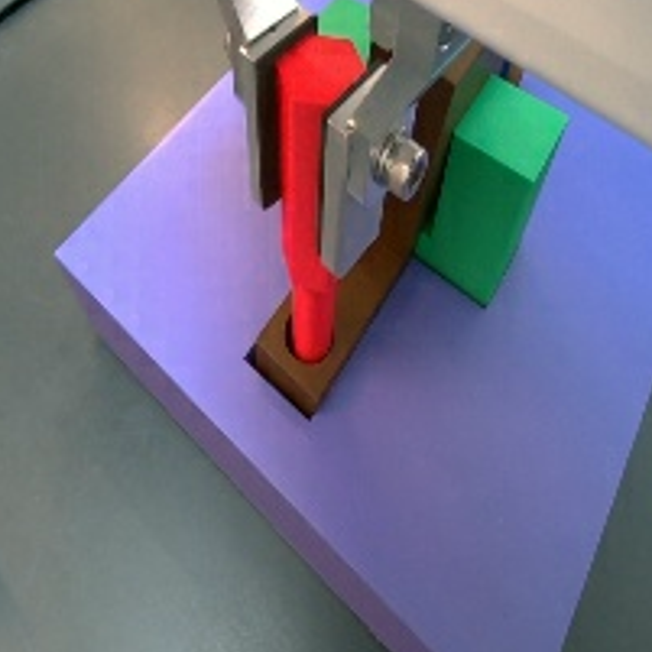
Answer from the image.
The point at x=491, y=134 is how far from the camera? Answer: Roughly 18.0 centimeters from the viewpoint.
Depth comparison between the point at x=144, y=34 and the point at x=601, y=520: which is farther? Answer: The point at x=144, y=34 is the more distant one.
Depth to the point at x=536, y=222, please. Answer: Maybe 23.6 centimeters.
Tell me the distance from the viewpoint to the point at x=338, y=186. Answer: Around 12.8 centimeters.
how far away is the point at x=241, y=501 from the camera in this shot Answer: About 23.5 centimeters from the camera.
